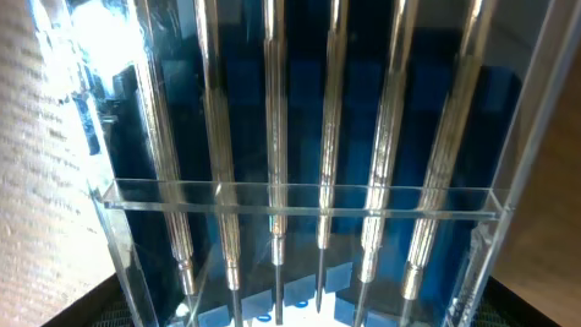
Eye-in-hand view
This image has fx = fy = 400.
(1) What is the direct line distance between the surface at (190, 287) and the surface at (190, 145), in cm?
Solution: roughly 2.9 centimeters
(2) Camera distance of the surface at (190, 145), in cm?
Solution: 6.0 centimeters.
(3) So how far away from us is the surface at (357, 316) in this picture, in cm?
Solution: About 7.5 centimeters from the camera.
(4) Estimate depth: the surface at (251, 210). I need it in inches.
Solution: Roughly 2.5 inches from the viewpoint.
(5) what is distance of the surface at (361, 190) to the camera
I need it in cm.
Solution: I'd estimate 6.2 centimeters.
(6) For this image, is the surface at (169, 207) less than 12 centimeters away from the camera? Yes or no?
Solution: Yes.
